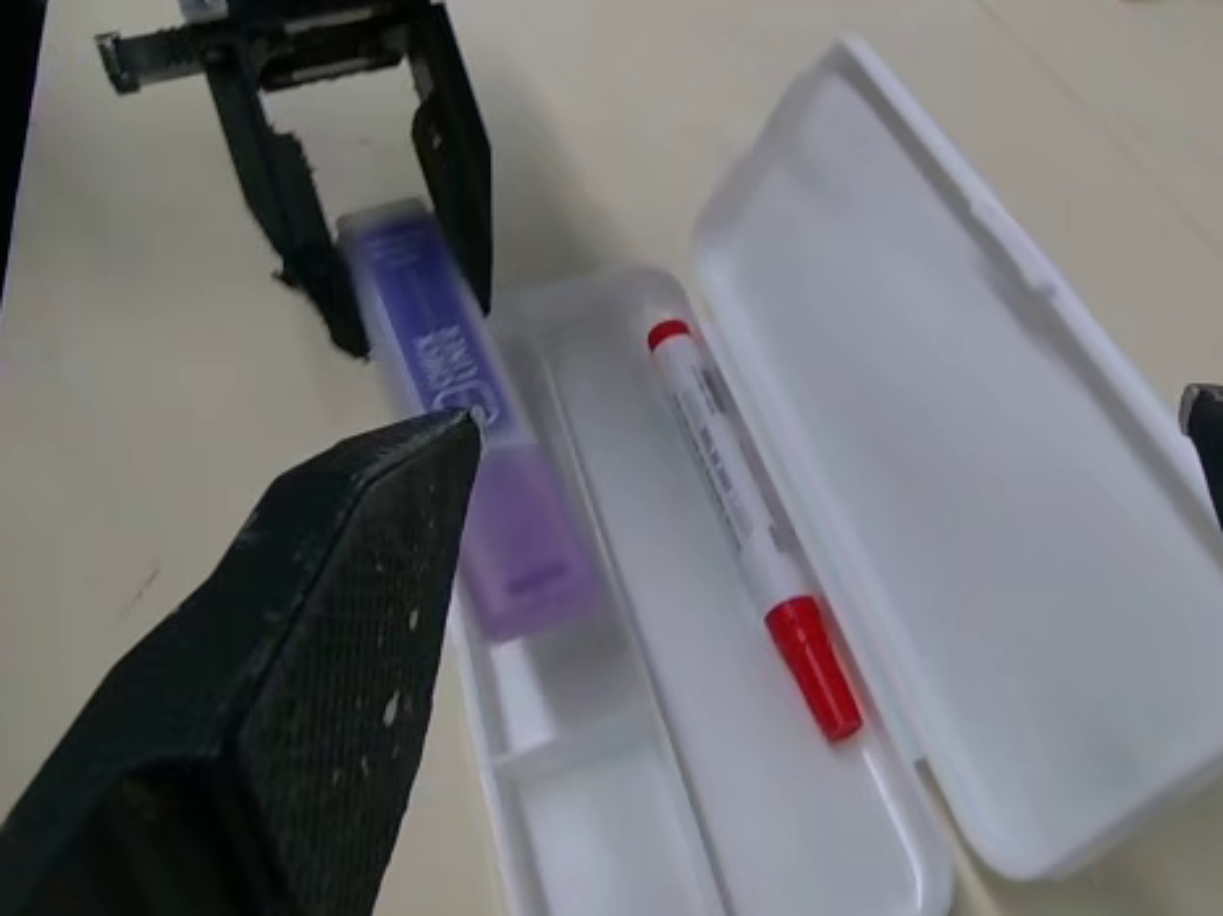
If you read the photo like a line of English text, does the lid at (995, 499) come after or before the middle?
after
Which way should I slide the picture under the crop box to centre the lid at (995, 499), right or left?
left
